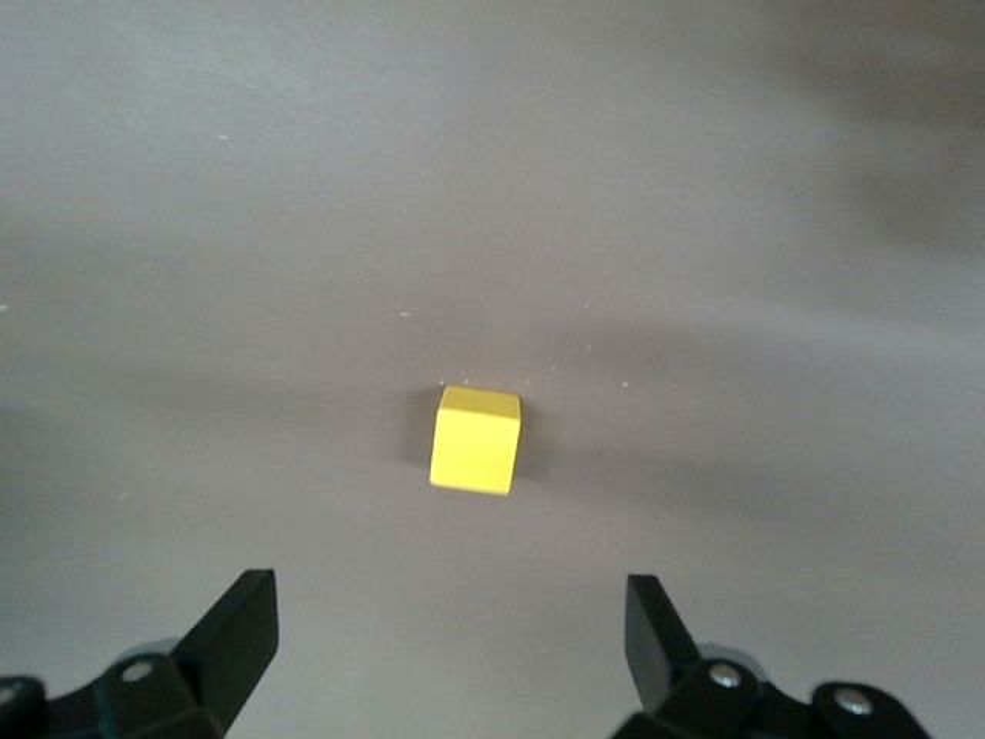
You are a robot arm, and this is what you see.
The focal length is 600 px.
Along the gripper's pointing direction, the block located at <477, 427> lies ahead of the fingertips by 0.193m.
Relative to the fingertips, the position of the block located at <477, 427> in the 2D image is higher.
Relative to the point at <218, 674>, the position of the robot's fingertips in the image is higher.
